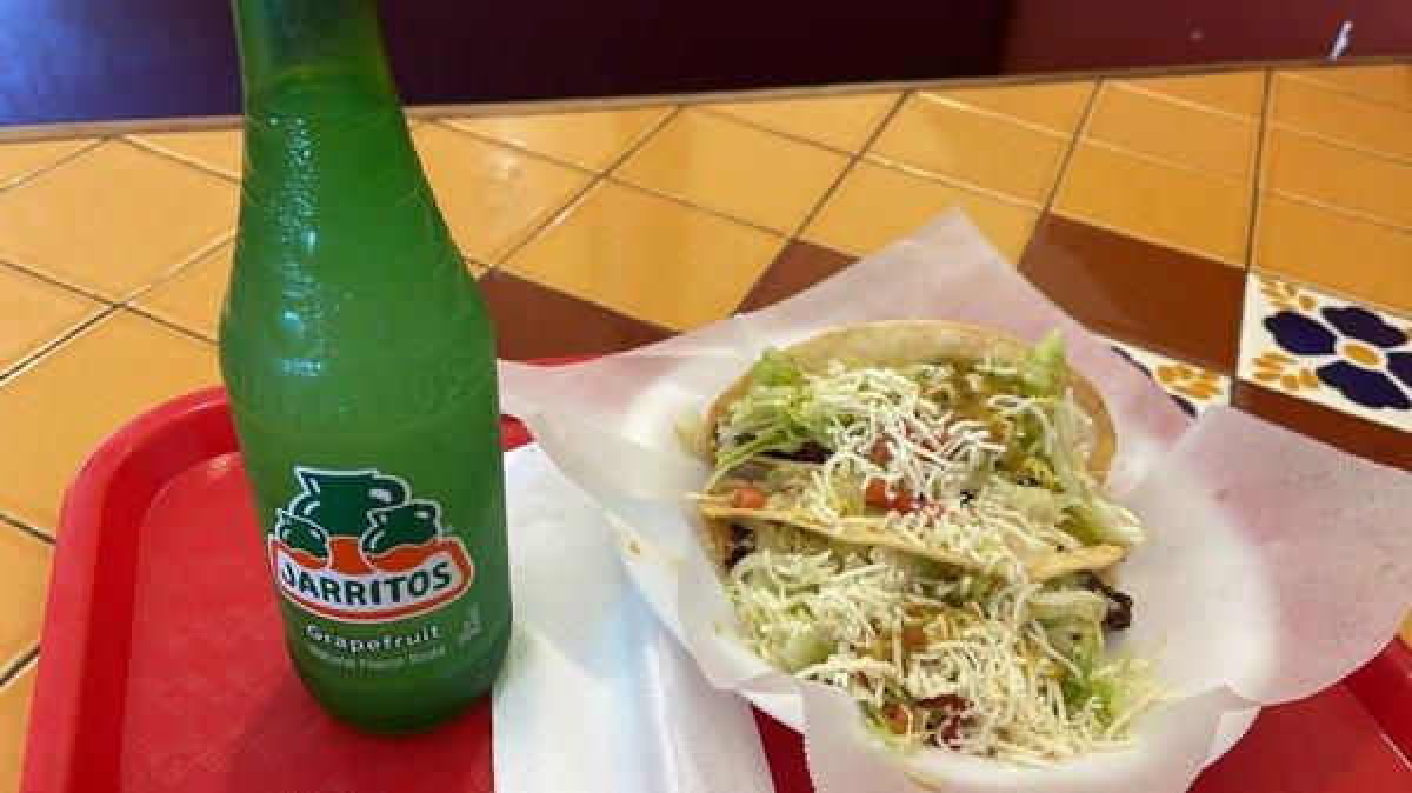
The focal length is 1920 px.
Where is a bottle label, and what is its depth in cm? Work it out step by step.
Position in the image: (365, 549)
Endpoints: (274, 525), (474, 577)
Span in pixels = sqrt((474 - 274)**2 + (577 - 525)**2) = 207 px
Physical span ~ 5.3 cm
Distance from the camera = focal length * physical span / span in pixels = 1920 * 5.3 / 207 = 49.2 cm
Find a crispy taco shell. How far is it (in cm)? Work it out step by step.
Position in the image: (911, 354)
Endpoints: (742, 377), (1114, 448)
Span in pixels = sqrt((1114 - 742)**2 + (448 - 377)**2) = 379 px
Physical span ~ 12.3 cm
Distance from the camera = focal length * physical span / span in pixels = 1920 * 12.3 / 379 = 62.3 cm
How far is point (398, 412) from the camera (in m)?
0.49
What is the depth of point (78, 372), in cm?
65.0
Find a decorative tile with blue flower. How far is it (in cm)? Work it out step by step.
Position in the image: (1328, 351)
Endpoints: (1246, 311), (1410, 391)
Span in pixels = sqrt((1410 - 1246)**2 + (391 - 311)**2) = 182 px
Physical span ~ 7.0 cm
Distance from the camera = focal length * physical span / span in pixels = 1920 * 7.0 / 182 = 73.8 cm
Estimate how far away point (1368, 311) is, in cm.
76.4
